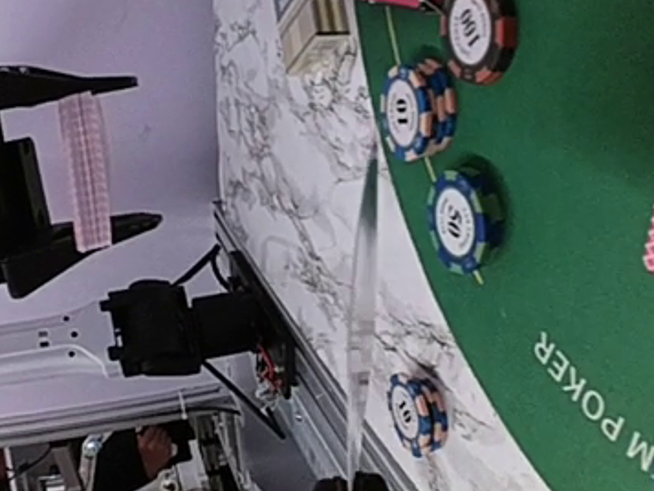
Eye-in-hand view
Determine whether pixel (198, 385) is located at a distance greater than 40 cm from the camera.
yes

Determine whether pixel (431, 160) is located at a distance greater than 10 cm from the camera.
yes

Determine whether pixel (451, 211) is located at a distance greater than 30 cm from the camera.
no

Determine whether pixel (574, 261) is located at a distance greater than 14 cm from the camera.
yes

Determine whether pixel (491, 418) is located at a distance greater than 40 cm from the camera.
no

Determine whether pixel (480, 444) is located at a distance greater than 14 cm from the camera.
yes

